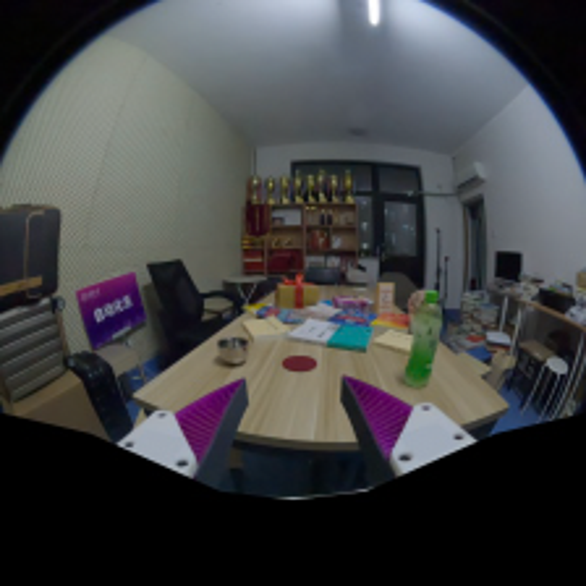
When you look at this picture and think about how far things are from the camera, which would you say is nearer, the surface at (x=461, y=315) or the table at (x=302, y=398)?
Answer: the table at (x=302, y=398)
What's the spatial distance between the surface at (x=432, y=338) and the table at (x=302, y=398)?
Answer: approximately 29 centimeters
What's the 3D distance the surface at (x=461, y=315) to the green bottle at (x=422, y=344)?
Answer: approximately 244 centimeters
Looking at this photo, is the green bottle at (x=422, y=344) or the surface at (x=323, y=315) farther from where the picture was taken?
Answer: the surface at (x=323, y=315)
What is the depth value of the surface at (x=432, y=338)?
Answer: approximately 40 centimeters
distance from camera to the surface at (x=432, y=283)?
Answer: approximately 349 centimeters
